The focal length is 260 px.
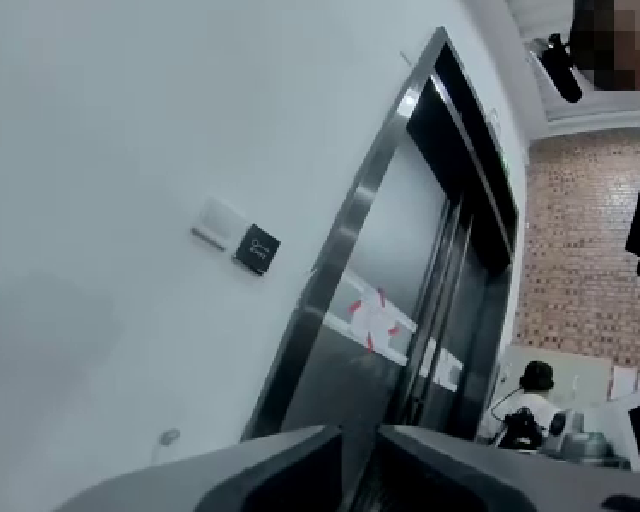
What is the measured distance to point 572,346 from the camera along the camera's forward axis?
5.209ft

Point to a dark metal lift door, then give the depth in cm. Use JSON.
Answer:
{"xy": [401, 319], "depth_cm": 119.5}

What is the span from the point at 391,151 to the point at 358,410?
1034 mm

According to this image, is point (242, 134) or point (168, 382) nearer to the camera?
point (168, 382)

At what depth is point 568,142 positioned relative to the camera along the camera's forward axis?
2.696m

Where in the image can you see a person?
(536,387)

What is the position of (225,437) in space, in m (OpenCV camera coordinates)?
(-0.230, 0.397, 0.486)

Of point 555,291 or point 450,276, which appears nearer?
point 450,276

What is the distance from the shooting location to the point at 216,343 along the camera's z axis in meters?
0.515

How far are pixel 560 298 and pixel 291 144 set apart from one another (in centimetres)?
278.9

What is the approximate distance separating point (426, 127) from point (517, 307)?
2043 mm

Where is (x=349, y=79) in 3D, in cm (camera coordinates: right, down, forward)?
(8.5, -61.3, 83.5)

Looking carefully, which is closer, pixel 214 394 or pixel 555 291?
pixel 214 394

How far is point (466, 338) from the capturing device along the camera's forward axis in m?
1.701

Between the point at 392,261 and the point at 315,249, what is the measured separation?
0.587 m

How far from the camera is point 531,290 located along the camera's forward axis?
7.040 ft

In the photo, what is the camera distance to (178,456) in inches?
16.37

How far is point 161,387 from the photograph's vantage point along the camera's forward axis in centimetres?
43.2

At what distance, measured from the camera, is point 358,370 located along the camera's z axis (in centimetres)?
98.2
